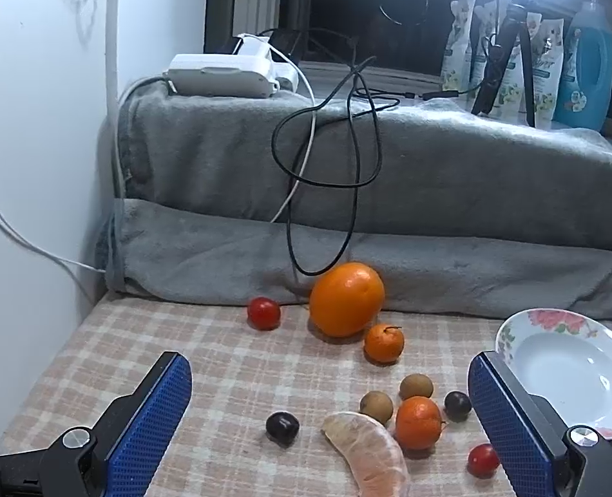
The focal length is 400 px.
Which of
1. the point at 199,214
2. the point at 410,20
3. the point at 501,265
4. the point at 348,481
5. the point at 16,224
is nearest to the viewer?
the point at 348,481

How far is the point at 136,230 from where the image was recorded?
0.411m

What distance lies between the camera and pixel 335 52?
1.082 meters

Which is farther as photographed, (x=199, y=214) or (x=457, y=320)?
(x=199, y=214)

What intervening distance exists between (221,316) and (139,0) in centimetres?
40.1

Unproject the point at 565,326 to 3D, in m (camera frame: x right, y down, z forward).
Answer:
(0.281, 0.086, 0.360)

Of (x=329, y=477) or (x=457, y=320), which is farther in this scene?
(x=457, y=320)

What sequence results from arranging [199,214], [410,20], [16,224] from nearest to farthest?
[16,224] → [199,214] → [410,20]

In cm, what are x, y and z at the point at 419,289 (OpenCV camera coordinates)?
(12.0, 4.4, 40.9)

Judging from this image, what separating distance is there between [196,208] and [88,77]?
199mm

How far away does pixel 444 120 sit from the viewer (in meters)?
0.386

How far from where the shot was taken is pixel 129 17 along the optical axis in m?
0.386

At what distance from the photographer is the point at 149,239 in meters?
0.412

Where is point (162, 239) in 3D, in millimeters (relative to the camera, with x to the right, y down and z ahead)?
(-157, -10, 416)

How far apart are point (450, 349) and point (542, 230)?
0.193 meters

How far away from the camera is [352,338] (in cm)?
38.2

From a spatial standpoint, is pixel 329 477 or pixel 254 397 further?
pixel 254 397

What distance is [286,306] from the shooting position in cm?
42.3

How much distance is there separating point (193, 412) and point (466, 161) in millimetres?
361

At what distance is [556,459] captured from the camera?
0.060m

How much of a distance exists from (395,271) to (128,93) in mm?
368

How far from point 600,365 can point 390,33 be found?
41.17 inches

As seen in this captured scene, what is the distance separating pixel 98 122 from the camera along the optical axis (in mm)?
390
